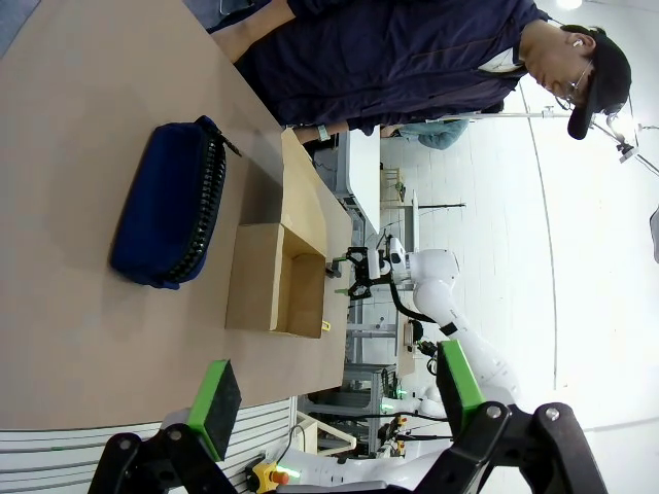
**Say the depth of the pencil case at (170, 206). Answer in a sentence.**
From the viewpoint of this photo, the pencil case at (170, 206) is 15.6 in away.

**Say the depth of point (124, 82). Answer in a sentence.**
From the viewpoint of this photo, point (124, 82) is 14.8 in away.

**Say the depth of point (529, 276). Answer in a sentence.**
From the viewpoint of this photo, point (529, 276) is 152.3 in away.

**Say the depth of point (214, 185). Answer in a sentence.**
From the viewpoint of this photo, point (214, 185) is 15.9 in away.

**Say the depth of point (115, 22). Answer in a sentence.**
From the viewpoint of this photo, point (115, 22) is 13.6 in away.

**Say the depth of point (146, 420). Answer in a sentence.**
From the viewpoint of this photo, point (146, 420) is 15.9 in away.

**The pencil case at (170, 206) to point (165, 87), how far? Answer in a sentence.**
The vector from the pencil case at (170, 206) to point (165, 87) has a length of 7.5 in.

**What distance is point (150, 418) from the camera at? Answer in a sentence.**
Looking through the camera, point (150, 418) is about 16.3 in away.

